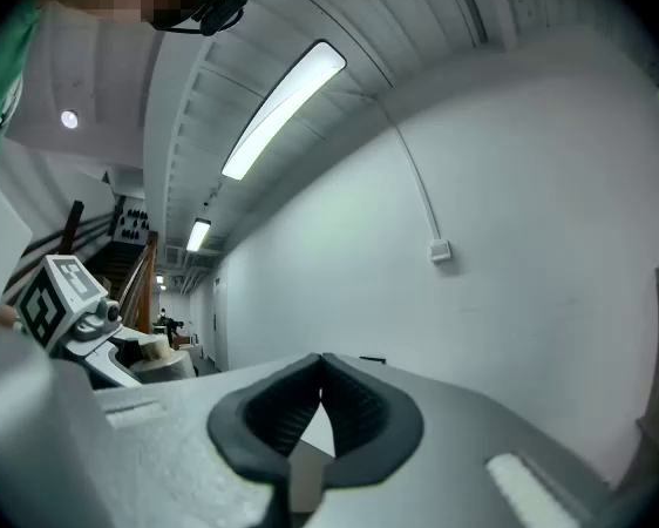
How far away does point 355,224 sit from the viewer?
1.07m

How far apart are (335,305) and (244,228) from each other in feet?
6.47

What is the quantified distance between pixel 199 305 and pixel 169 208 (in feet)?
11.31

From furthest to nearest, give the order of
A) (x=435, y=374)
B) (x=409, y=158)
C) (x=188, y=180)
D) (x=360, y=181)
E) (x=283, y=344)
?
1. (x=188, y=180)
2. (x=283, y=344)
3. (x=360, y=181)
4. (x=409, y=158)
5. (x=435, y=374)

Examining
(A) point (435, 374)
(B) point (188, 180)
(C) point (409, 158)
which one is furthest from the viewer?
(B) point (188, 180)

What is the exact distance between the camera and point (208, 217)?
7.648 ft

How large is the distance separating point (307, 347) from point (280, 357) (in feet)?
1.31

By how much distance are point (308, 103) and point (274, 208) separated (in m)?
1.06

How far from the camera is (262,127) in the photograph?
2.989 feet

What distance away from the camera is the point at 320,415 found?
0.72 meters

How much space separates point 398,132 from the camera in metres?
0.94

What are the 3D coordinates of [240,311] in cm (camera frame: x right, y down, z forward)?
(-114.1, 61.3, 208.9)

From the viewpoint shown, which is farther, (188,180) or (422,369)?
(188,180)

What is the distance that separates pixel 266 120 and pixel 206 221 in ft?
5.22

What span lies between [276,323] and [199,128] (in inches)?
72.38

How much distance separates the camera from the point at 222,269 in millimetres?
2904

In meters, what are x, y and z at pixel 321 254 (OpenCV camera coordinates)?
(-0.053, -0.070, 1.238)

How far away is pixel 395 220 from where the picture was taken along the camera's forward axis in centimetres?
90.0

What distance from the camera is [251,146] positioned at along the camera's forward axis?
1.03 meters

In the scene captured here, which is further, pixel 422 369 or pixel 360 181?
pixel 360 181

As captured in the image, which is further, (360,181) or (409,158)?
(360,181)

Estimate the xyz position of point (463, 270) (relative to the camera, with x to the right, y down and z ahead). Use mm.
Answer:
(573, 25, 656)

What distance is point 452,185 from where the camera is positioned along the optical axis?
718 mm
